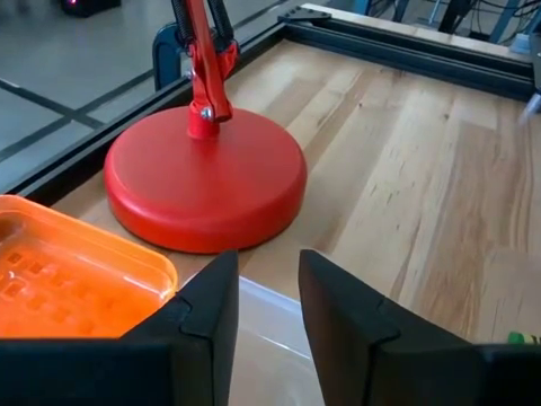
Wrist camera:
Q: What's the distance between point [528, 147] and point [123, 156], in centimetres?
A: 37.1
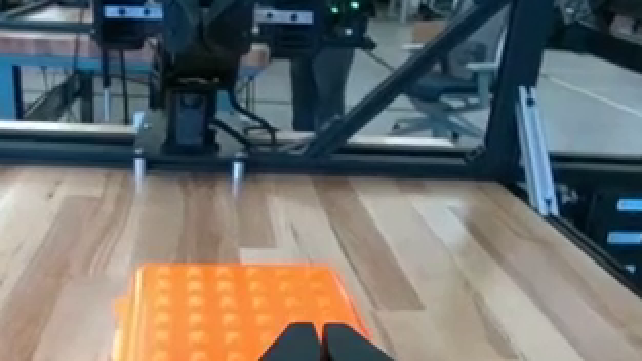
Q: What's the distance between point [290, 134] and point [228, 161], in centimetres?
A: 11.0
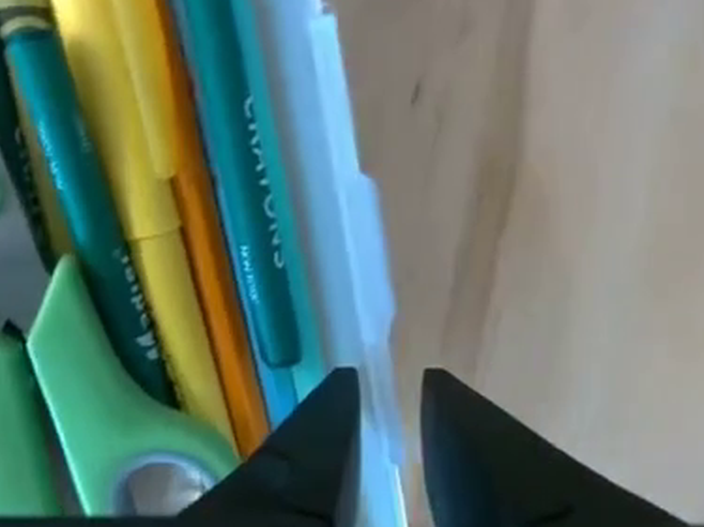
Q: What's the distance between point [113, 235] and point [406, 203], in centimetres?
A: 6.2
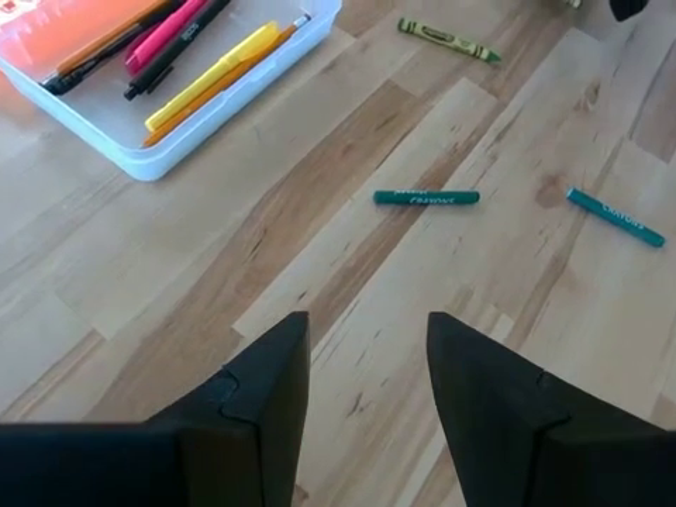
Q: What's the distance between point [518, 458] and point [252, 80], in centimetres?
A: 29.8
